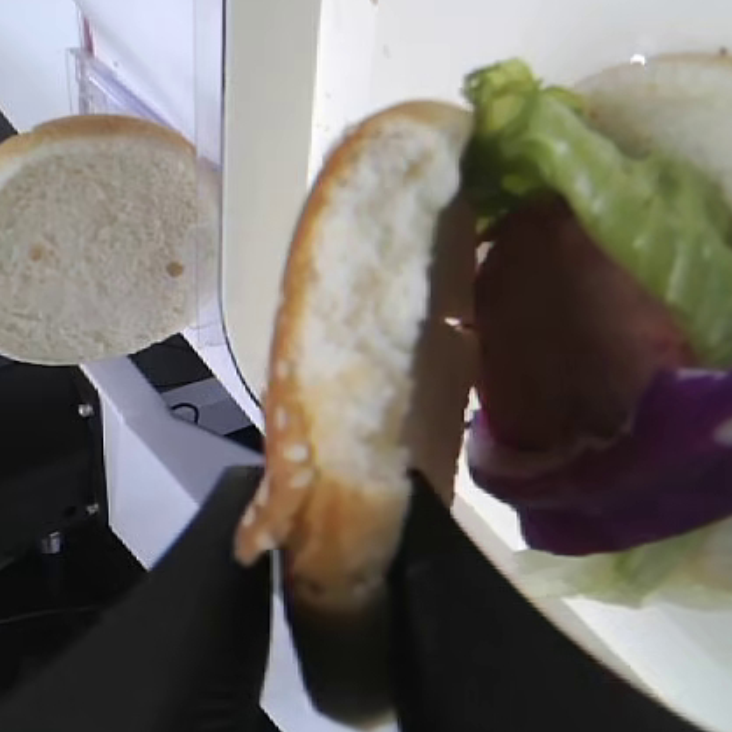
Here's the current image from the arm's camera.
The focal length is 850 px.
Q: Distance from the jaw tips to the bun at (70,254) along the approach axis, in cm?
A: Around 16.5 centimetres.
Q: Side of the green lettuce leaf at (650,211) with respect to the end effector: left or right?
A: Right.
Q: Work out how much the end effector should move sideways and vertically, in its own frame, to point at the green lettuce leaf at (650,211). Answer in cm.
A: Right: 4.4 centimetres and up: 4.3 centimetres.
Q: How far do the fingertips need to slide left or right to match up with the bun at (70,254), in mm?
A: Left: 82 millimetres.
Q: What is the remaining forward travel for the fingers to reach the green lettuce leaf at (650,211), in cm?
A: Around 1.4 centimetres.
